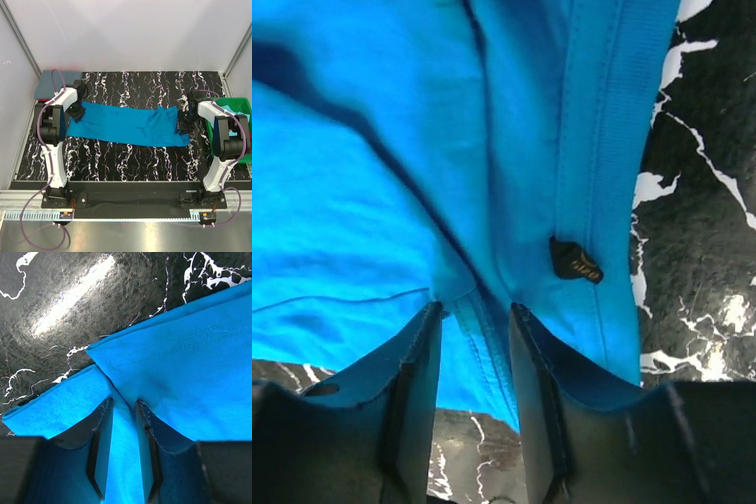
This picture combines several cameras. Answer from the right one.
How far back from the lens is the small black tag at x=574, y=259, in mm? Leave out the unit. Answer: 125
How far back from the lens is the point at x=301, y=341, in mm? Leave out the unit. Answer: 182
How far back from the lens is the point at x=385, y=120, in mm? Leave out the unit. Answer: 108
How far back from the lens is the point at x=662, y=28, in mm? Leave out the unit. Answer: 91
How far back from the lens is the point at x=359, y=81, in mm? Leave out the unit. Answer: 104
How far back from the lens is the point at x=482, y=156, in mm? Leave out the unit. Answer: 113
